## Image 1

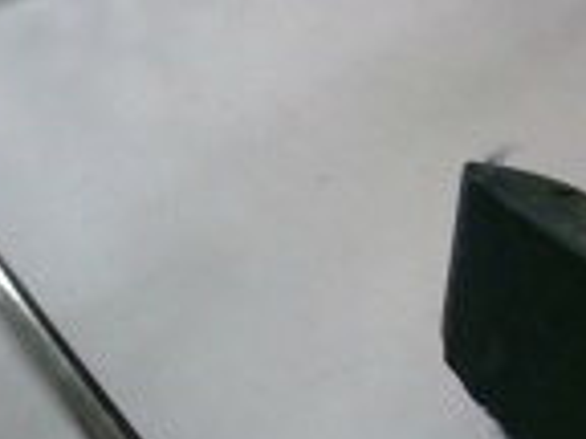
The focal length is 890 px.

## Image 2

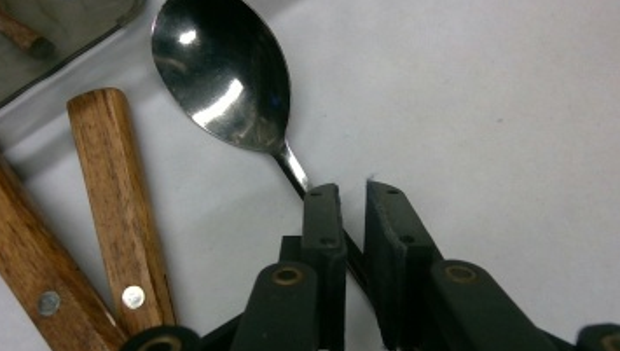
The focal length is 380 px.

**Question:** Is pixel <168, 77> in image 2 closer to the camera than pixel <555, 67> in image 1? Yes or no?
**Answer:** yes

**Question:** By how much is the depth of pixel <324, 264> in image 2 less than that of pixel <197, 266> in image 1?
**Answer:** 10.3cm

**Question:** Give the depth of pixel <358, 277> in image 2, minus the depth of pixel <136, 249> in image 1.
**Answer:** -6.9cm

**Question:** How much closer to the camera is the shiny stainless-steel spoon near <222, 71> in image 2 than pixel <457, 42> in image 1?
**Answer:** 12.9cm

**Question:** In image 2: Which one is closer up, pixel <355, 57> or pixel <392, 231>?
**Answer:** pixel <392, 231>

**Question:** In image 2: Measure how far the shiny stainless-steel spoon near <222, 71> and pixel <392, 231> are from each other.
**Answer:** 6.0cm

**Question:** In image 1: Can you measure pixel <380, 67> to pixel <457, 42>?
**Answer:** 2.5cm

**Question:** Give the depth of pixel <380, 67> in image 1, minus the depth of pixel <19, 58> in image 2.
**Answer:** 10.8cm

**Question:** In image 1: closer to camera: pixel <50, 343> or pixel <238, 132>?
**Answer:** pixel <50, 343>

